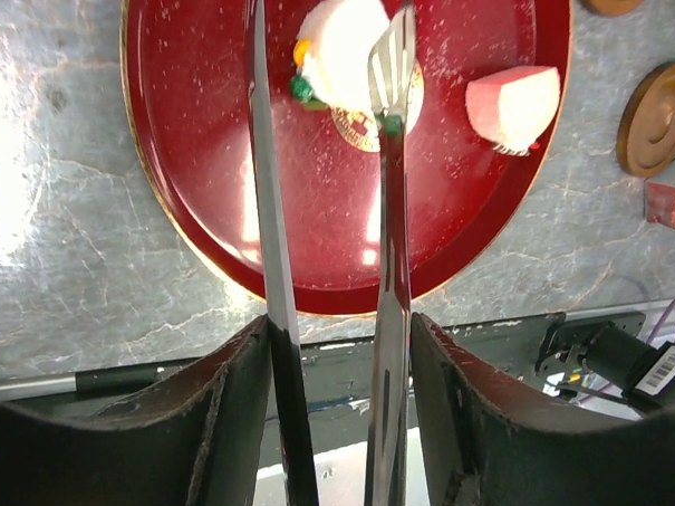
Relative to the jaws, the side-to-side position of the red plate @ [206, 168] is 0.078 m left.
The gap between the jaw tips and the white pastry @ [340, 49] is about 0.153 m.
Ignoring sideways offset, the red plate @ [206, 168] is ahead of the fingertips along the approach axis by 0.126 m.
